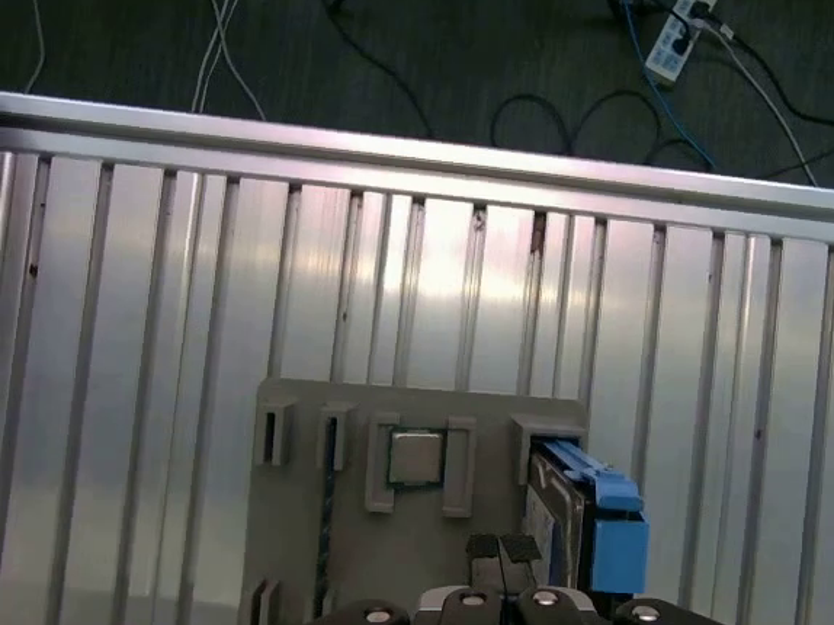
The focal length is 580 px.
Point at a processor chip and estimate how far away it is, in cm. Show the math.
Position in the image: (417, 457)
Edge pixels: (415, 430), (415, 486)
Apparent size = 486 - 430 = 56 px
Actual size ~ 3.4 cm
Distance from the camera = focal length * actual size / apparent size = 580 * 3.4 / 56 = 35.2 cm
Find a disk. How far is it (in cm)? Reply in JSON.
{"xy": [589, 513], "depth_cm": 21.6}
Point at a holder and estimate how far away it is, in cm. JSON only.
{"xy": [292, 566], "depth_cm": 35.6}
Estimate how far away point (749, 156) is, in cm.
124.6
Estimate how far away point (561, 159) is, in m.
0.377
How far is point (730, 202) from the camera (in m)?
0.384
